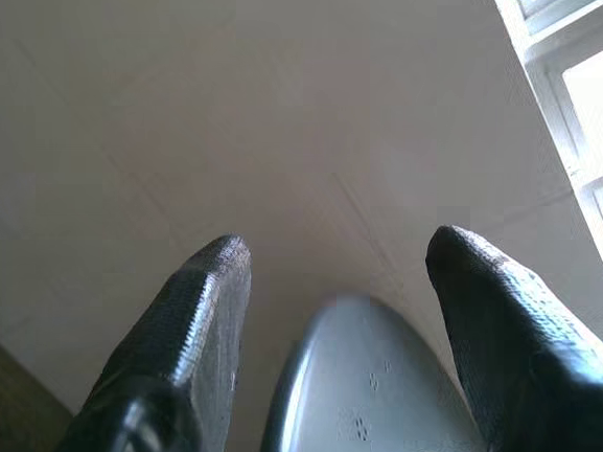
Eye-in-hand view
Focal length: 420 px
Query: Of the spot at (534, 12) and the spot at (48, 322), which one is farther from the camera?
Result: My answer is the spot at (48, 322).
Query: does the spot at (39, 304) sit closer to the lens than the spot at (320, 32) does
Result: No.
Query: From this vantage point, how far off is the spot at (513, 218)?
Result: Somewhere near 52.6 cm.
